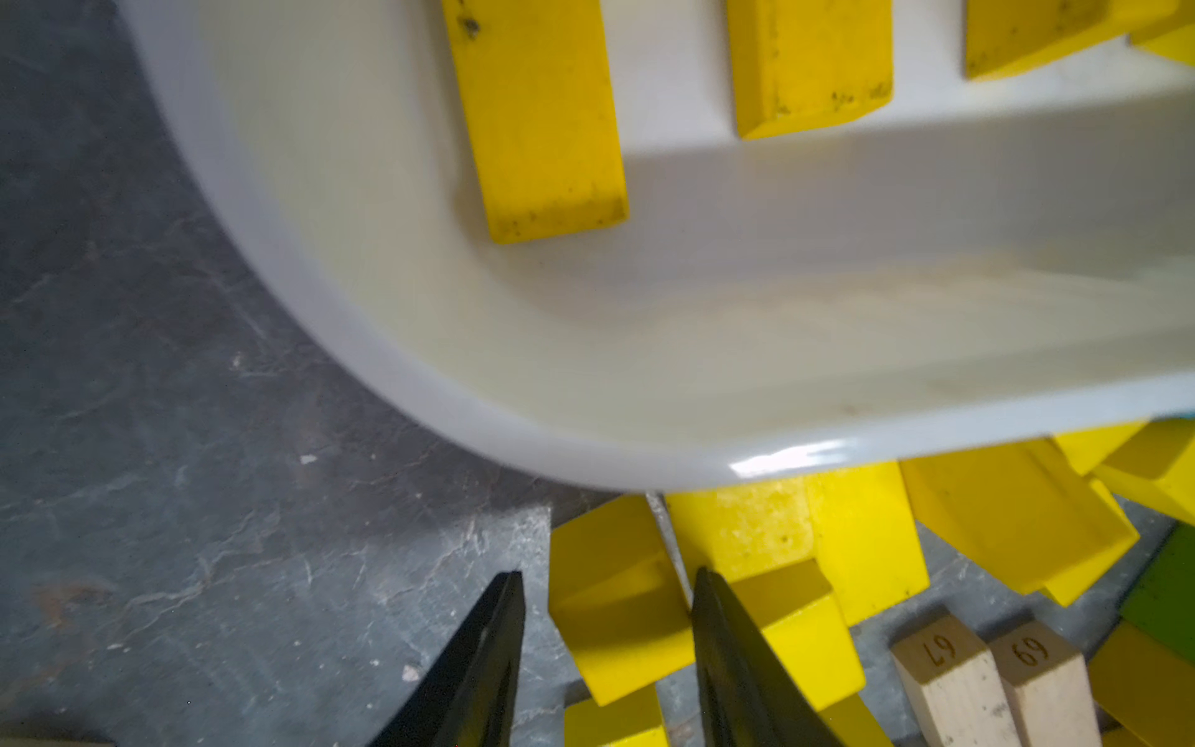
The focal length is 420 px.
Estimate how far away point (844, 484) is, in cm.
11.0
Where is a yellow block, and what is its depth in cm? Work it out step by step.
Position in the image: (529, 48)
Endpoints: (466, 123), (612, 100)
Size in pixels = √((612 − 466)² + (123 − 100)²) = 148 px
Real size ≈ 2.9 cm
Depth = focal length × real size / size in pixels = 420 × 2.9 / 148 = 8.2 cm
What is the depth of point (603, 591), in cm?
9.6
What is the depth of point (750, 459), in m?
0.048
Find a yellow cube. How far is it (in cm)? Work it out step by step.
Position in the image: (616, 592)
Endpoints: (557, 627), (675, 571)
Size in pixels = √((675 − 557)² + (627 − 571)²) = 131 px
Real size ≈ 3.0 cm
Depth = focal length × real size / size in pixels = 420 × 3.0 / 131 = 9.6 cm
